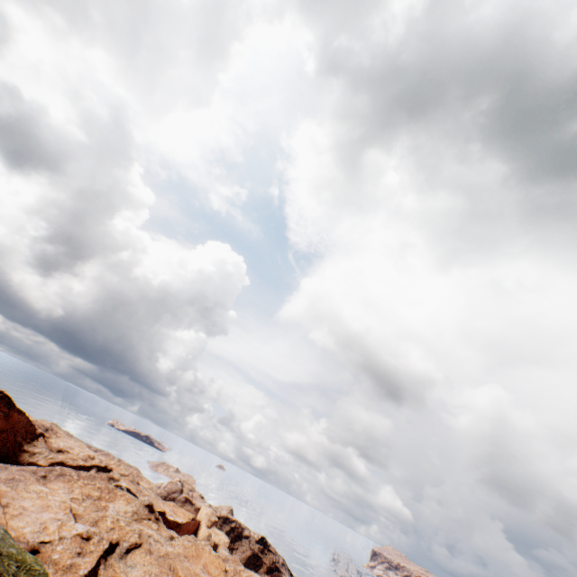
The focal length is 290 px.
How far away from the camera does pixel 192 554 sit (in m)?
45.5

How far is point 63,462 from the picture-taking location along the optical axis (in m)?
61.5

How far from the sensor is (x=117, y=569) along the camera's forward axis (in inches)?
1363

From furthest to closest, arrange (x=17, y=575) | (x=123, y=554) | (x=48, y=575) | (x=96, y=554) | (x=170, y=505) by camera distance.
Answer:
(x=170, y=505), (x=123, y=554), (x=96, y=554), (x=48, y=575), (x=17, y=575)

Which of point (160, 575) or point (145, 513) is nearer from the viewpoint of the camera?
point (160, 575)

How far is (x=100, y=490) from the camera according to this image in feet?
175

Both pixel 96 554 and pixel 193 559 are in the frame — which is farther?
pixel 193 559

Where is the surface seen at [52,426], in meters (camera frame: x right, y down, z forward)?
(-61.08, 35.86, 74.75)

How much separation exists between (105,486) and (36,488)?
18.2 m

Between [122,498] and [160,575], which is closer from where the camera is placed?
[160,575]

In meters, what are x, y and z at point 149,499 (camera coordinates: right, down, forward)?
(-27.13, 41.00, 56.19)

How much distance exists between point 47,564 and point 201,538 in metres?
51.3

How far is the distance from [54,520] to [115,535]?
763 centimetres

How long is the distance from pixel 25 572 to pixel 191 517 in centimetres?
5498

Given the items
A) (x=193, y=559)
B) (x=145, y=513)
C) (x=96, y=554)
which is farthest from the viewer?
(x=145, y=513)

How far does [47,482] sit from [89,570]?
22314 millimetres

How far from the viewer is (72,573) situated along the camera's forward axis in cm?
2973

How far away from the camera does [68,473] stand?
168ft

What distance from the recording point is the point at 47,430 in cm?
6988

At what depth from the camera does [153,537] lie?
44875 millimetres

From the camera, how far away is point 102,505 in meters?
49.7

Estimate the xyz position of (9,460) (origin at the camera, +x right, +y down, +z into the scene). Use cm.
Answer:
(-5072, 3122, 5244)

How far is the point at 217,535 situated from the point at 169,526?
1594 centimetres
